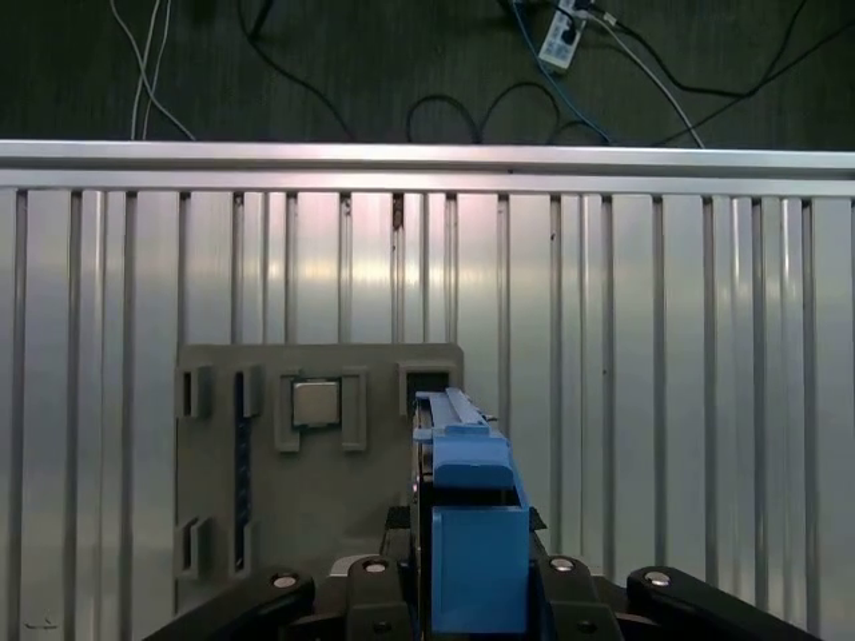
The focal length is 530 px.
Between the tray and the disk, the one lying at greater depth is the tray.
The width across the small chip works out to 3 cm.
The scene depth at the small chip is 38 cm.
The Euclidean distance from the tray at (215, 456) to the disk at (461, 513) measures 32 cm.
